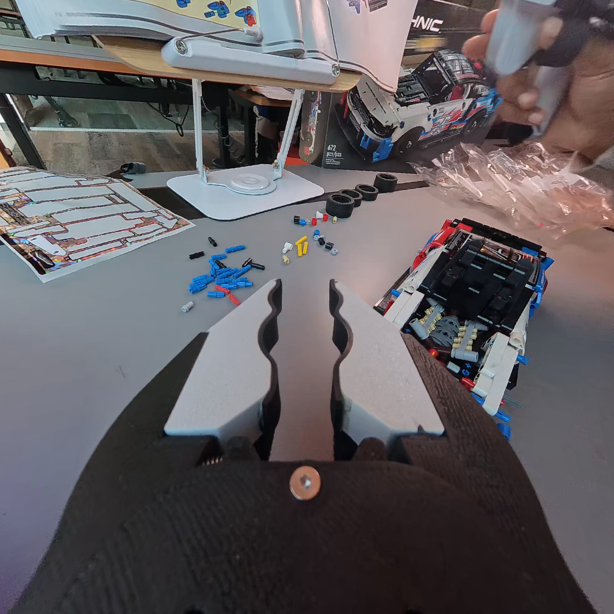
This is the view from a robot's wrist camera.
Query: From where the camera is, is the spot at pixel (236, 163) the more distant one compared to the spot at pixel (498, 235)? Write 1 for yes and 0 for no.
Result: 1
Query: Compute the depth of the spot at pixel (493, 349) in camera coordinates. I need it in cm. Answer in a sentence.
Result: I'd say 18.3 centimetres.
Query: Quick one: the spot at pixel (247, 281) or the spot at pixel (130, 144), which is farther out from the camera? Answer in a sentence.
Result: It's the spot at pixel (130, 144).
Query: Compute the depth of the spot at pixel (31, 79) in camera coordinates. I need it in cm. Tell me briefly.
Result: Roughly 101.9 centimetres from the viewpoint.
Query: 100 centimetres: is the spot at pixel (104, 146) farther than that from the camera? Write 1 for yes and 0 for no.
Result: 1
